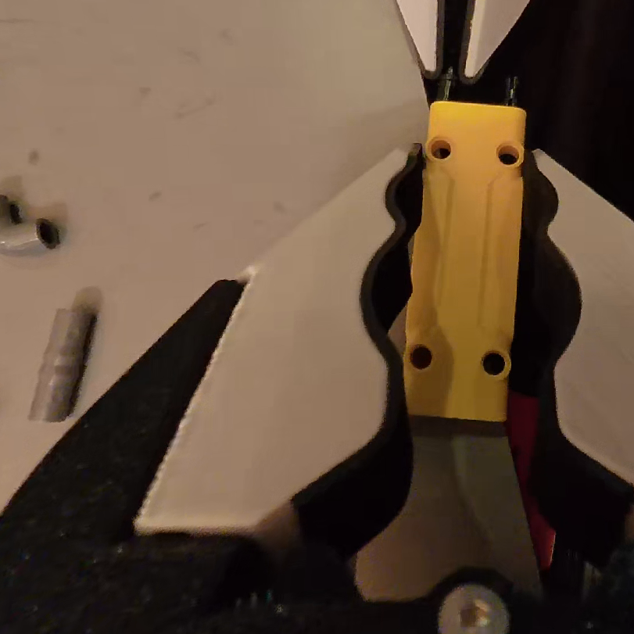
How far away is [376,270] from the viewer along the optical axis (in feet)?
0.321

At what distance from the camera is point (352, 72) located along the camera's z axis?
15.5cm

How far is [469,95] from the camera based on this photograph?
0.158m

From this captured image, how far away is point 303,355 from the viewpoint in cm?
8.7

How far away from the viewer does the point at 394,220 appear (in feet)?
0.351

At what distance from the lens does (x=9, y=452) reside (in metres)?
0.167

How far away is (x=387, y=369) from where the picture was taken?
82 millimetres

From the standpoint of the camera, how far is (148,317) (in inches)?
6.39
